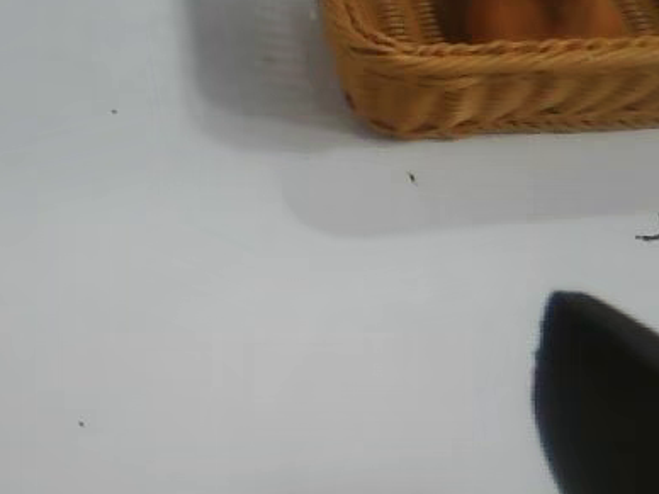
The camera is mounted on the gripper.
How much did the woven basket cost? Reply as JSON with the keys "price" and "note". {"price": null, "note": "I can't tell what the basket cost from the photo."}
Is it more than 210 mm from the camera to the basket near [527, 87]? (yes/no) Yes.
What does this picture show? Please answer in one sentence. It shows a pale, mostly bare surface with part of a woven tan basket holding something orange-brown at the top right, and a dark gripper part at the lower right.
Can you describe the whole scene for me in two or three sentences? A whitish surface fills most of the view, with a few small dark specks scattered on it and soft shadows near the top. A woven basket in a tan, honey-like colour sits at the upper right, with blurry orange-brown items inside. A dark, out-of-focus shape, probably part of the gripper, pokes in at the lower right.
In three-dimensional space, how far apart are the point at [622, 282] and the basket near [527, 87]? 106 mm.
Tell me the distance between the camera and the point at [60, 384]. 376 mm.
